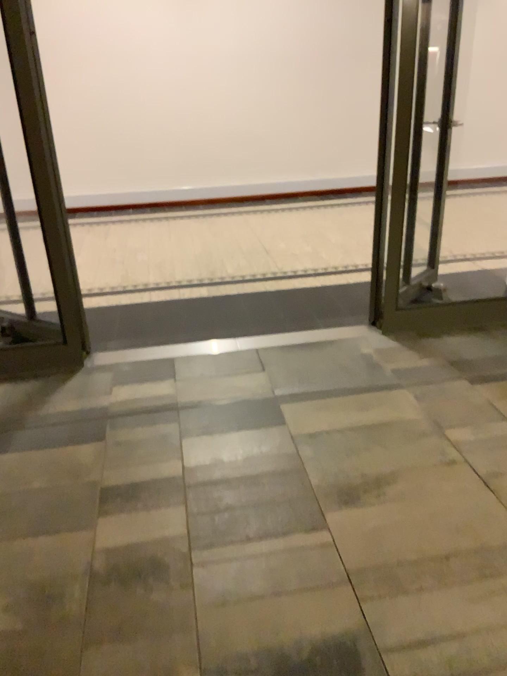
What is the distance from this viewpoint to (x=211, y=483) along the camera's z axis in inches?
81.9

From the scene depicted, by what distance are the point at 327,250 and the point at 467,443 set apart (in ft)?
8.89

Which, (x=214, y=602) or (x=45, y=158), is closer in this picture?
(x=214, y=602)

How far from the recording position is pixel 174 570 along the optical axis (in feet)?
5.64

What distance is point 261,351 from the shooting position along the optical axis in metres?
3.09

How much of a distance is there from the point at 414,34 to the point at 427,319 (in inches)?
57.3

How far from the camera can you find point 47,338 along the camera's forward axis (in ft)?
10.5

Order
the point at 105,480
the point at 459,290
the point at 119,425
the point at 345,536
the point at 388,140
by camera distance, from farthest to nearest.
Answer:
the point at 459,290 → the point at 388,140 → the point at 119,425 → the point at 105,480 → the point at 345,536

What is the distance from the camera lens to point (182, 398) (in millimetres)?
2656

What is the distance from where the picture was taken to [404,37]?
2600 mm

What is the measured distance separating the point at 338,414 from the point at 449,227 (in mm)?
2837

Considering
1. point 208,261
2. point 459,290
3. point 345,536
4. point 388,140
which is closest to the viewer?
point 345,536

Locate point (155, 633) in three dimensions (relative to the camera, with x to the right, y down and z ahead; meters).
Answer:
(-0.26, 0.82, 1.52)

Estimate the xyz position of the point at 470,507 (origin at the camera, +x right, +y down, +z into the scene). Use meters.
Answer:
(0.74, 0.60, 1.92)

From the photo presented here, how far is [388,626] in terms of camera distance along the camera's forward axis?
1519 mm

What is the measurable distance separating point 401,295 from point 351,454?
4.94 feet

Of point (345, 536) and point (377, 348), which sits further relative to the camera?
point (377, 348)

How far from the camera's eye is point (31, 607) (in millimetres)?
1613

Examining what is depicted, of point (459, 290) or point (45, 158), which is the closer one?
point (45, 158)

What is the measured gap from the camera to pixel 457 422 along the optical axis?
7.80ft

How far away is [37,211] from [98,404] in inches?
39.0

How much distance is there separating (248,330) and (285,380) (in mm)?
641

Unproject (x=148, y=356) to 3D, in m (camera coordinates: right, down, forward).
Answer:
(-0.57, 0.14, 3.07)
